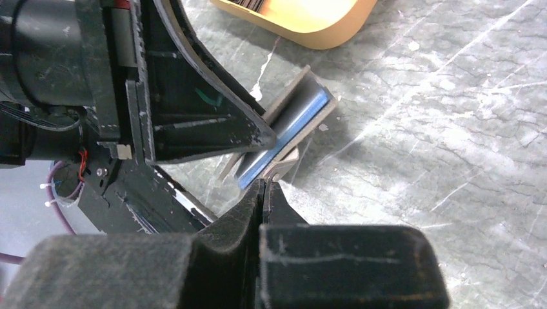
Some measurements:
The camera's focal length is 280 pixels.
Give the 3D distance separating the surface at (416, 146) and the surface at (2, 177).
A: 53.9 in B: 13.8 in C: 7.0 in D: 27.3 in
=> D: 27.3 in
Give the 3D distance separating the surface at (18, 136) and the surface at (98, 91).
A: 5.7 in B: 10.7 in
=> B: 10.7 in
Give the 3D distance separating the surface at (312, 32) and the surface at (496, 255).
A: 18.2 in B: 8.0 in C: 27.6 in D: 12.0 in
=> B: 8.0 in
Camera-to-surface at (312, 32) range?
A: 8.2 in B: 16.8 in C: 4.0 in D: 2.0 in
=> A: 8.2 in
